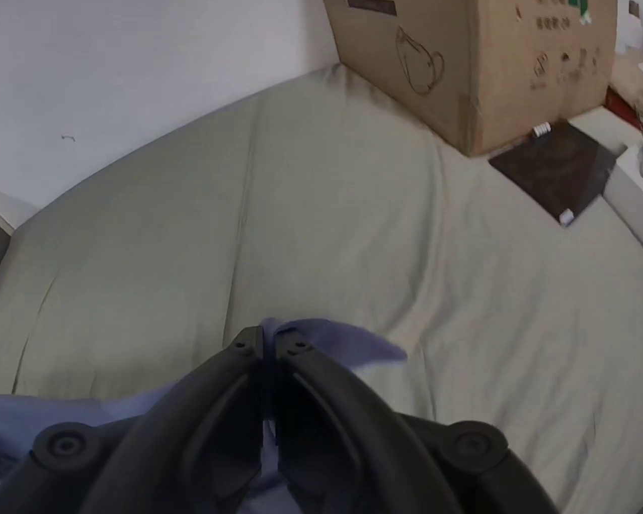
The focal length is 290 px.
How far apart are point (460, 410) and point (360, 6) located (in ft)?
2.336

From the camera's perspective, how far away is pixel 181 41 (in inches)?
22.30

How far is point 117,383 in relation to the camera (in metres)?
0.302

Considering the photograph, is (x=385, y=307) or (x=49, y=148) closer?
(x=385, y=307)

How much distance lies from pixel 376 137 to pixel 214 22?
577mm

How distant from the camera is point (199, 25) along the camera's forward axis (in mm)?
551

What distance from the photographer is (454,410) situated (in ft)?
0.769

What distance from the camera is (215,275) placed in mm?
380

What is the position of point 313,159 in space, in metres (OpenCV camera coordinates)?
(-0.012, -0.170, 0.482)

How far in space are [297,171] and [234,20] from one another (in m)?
0.542

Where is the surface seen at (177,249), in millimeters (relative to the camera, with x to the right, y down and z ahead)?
(-233, -7, 425)

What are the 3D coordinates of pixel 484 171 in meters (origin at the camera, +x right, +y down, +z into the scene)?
(0.255, -0.119, 0.385)

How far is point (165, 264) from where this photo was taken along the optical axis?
410 mm

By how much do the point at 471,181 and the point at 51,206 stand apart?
1249 millimetres

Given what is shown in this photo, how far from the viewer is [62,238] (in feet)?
1.801

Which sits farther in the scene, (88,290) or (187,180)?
(187,180)

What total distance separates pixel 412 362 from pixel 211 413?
24.8 centimetres

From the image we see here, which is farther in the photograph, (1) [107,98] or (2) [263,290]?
(1) [107,98]

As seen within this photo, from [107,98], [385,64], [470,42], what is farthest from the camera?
[107,98]

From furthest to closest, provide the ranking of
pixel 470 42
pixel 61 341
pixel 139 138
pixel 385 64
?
pixel 139 138 > pixel 385 64 > pixel 61 341 > pixel 470 42

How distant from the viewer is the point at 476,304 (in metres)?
0.287

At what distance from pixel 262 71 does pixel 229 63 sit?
10.4cm

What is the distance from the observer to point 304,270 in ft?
1.173
